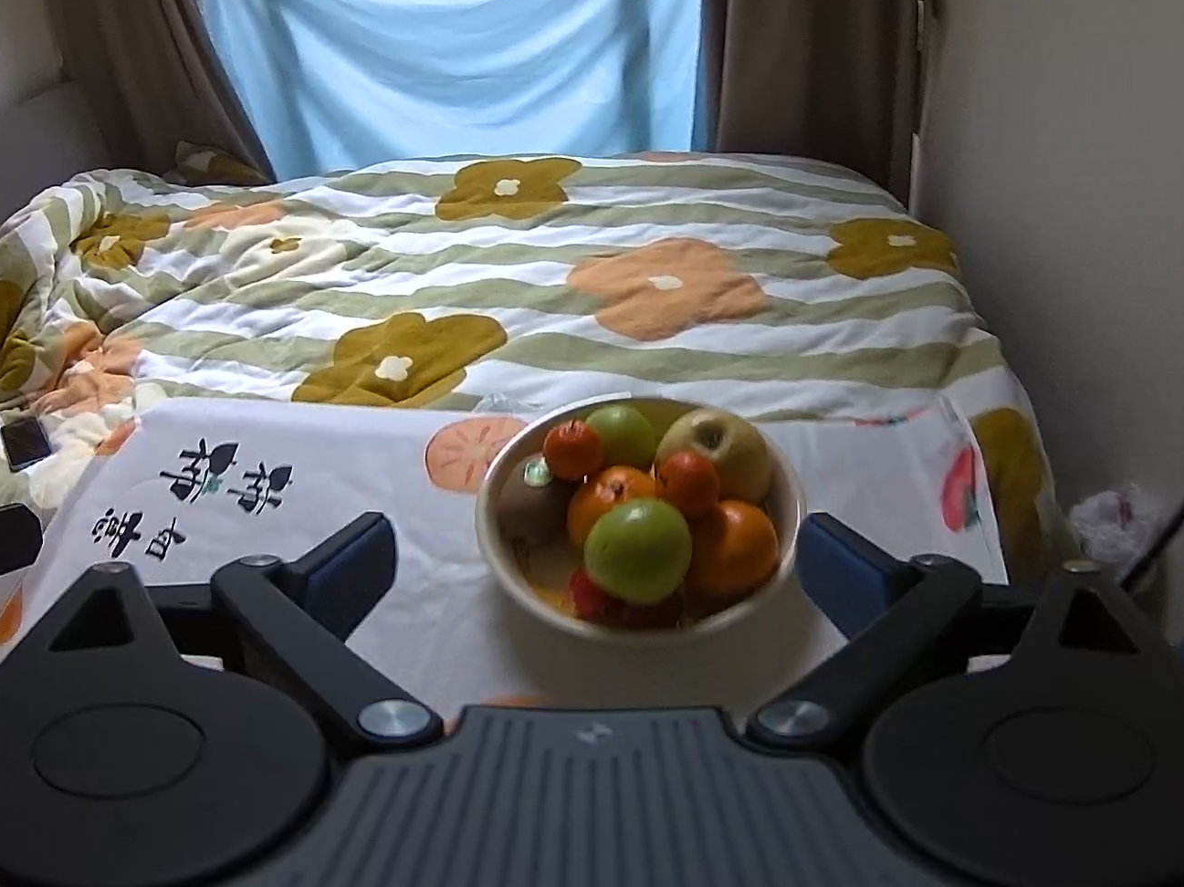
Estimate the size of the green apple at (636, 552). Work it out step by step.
Actual span: about 5.4 cm
Endpoints: (619, 597), (658, 500)
Span in the image = sqrt((658 - 619)^2 + (597 - 500)^2) = 105 px
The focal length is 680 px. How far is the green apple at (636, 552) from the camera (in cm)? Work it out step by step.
Depth = focal length * actual span / span in the image = 680 * 5.4 / 105 = 35.0 cm
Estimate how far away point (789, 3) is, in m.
1.29
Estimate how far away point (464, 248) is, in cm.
114.5
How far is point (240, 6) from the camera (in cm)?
146.2
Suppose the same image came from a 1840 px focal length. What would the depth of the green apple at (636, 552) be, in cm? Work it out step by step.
Depth = focal length * actual span / span in the image = 1840 * 5.4 / 105 = 94.6 cm
